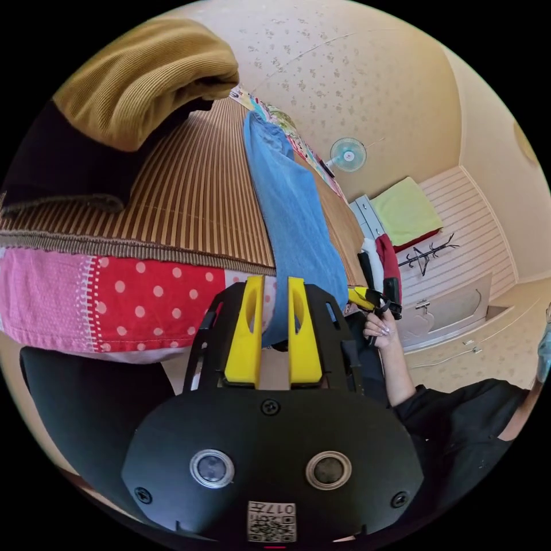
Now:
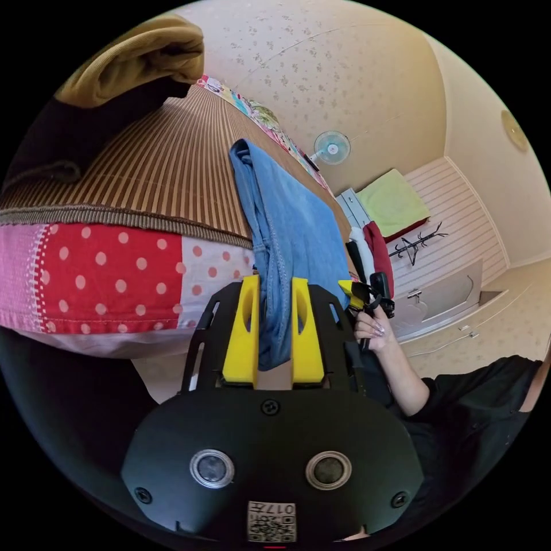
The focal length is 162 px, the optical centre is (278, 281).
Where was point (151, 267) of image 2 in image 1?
[201, 297]
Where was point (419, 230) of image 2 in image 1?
[431, 240]
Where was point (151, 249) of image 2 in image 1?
[201, 282]
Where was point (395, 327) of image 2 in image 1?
[402, 336]
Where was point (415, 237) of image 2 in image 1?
[426, 248]
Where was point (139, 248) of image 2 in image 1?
[191, 281]
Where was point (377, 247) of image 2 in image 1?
[388, 259]
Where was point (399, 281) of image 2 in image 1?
[408, 291]
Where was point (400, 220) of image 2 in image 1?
[412, 230]
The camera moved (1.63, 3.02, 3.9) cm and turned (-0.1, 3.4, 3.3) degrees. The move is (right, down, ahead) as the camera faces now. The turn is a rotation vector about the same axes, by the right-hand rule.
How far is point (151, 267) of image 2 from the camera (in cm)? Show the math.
In image 1: (201, 297)
Lens distortion: too large to triangulate
Estimated depth ≈ 10.2 cm
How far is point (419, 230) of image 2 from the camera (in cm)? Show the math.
In image 1: (431, 240)
Lens distortion: too large to triangulate
Estimated depth ≈ 174.3 cm
